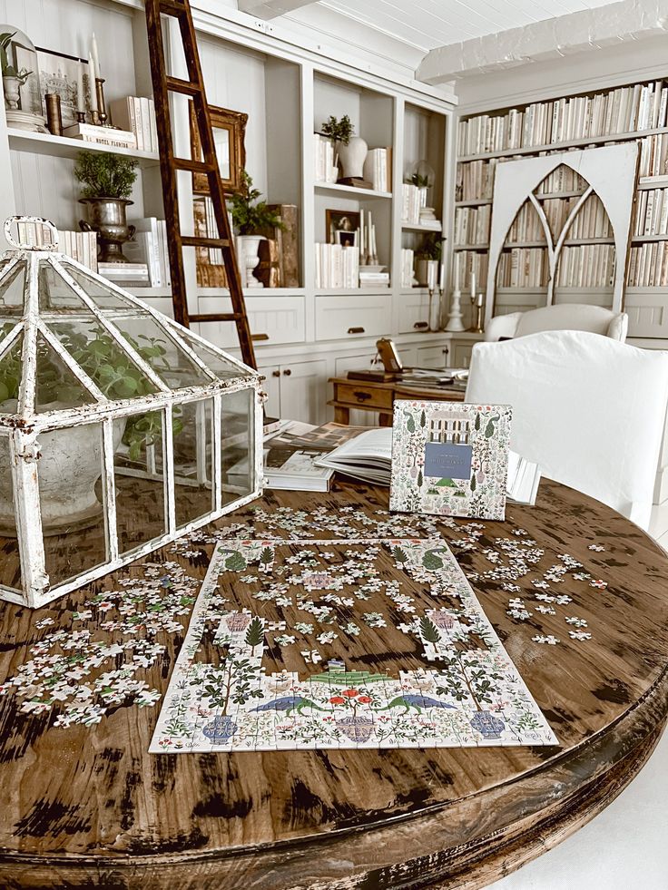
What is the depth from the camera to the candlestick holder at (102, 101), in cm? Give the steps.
Edge pixels: (99, 77), (103, 125)
Real size parallel to the image plane ≈ 21.5 cm
Apparent size = √((103 - 99)² + (125 - 77)²) = 48 px
Focal length ≈ 660 px
Distance = focal length × real size / apparent size = 660 × 21.5 / 48 = 295.6 cm
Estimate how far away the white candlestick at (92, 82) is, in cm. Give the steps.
Edge pixels: (90, 53), (94, 111)
Real size parallel to the image plane ≈ 25.8 cm
Apparent size = √((94 - 90)² + (111 - 53)²) = 58 px
Distance = focal length × real size / apparent size = 660 × 25.8 / 58 = 293.6 cm
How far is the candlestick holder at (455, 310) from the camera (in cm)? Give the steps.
Edge pixels: (455, 288), (460, 332)
Real size parallel to the image plane ≈ 34.6 cm
Apparent size = √((460 - 455)² + (332 - 288)²) = 44 px
Distance = focal length × real size / apparent size = 660 × 34.6 / 44 = 519.0 cm
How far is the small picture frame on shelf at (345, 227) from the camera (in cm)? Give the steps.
Edge pixels: (343, 210), (343, 246)
Real size parallel to the image plane ≈ 25.1 cm
Apparent size = 246 - 210 = 36 px
Distance = focal length × real size / apparent size = 660 × 25.1 / 36 = 460.2 cm
